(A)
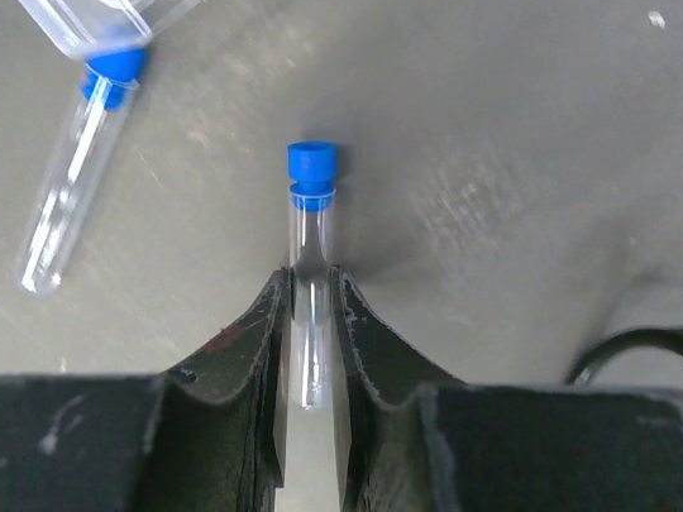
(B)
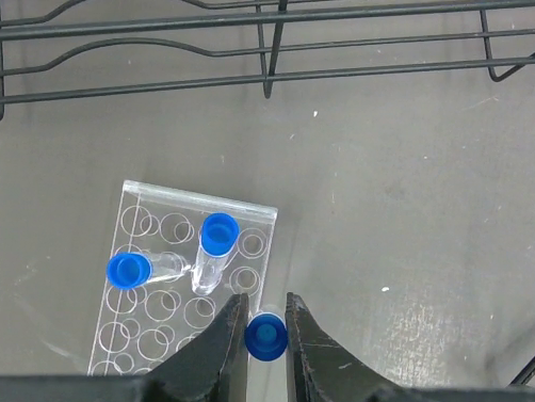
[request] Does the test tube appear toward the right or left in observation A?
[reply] left
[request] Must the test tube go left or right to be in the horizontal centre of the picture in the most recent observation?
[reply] right
